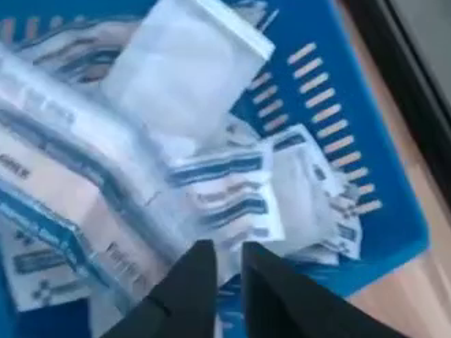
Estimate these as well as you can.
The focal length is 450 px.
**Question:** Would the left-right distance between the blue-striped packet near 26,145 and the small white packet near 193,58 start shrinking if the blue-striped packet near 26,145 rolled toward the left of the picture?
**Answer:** No

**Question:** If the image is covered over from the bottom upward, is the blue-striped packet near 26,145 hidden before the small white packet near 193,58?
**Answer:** Yes

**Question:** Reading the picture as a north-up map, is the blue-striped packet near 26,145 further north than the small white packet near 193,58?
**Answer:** No

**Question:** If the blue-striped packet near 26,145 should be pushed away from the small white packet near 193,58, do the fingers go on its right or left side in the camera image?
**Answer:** Right

